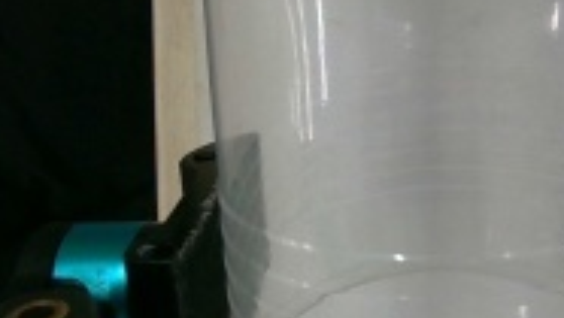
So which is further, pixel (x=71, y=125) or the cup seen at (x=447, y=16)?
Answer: pixel (x=71, y=125)
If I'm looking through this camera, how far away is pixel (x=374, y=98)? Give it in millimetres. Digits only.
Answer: 58
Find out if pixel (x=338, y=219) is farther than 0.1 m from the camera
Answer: No
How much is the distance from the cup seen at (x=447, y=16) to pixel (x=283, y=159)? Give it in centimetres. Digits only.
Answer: 2.0
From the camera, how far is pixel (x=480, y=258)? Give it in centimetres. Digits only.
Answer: 5.7
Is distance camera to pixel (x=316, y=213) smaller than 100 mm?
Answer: Yes
